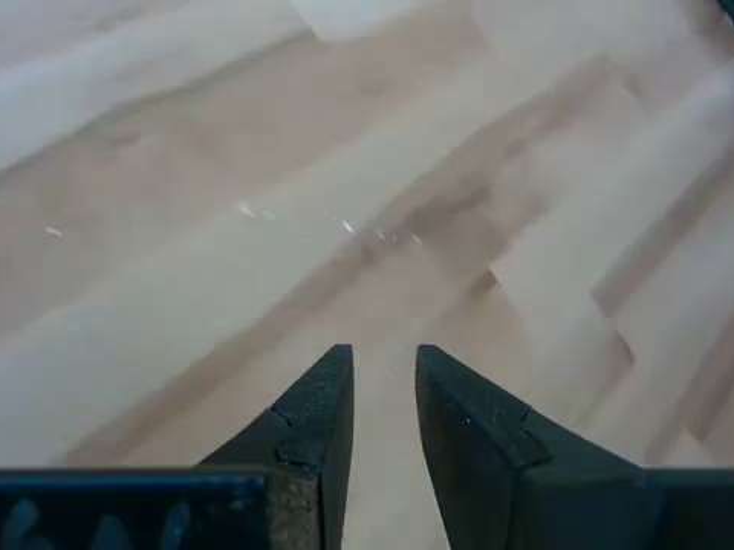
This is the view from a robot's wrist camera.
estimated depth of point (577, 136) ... 29.3 centimeters
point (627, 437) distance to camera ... 25.0 centimeters
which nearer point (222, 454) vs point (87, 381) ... point (222, 454)
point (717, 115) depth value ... 35.3 centimeters
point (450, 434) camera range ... 8.0 centimeters
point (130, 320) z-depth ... 17.6 centimeters
